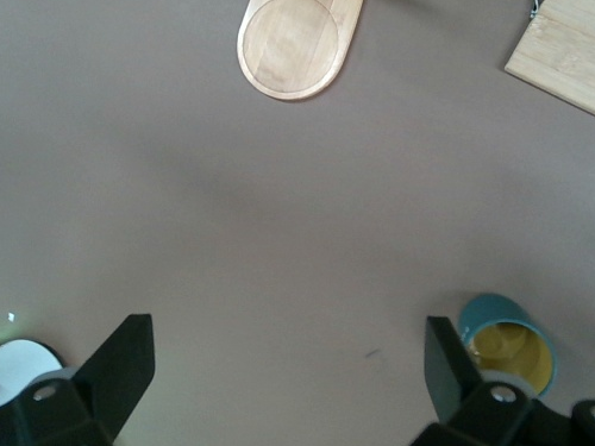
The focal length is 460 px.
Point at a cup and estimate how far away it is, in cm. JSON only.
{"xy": [502, 340], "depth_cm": 49.5}
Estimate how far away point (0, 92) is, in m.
0.671
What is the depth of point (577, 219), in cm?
49.8
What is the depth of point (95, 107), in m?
0.634
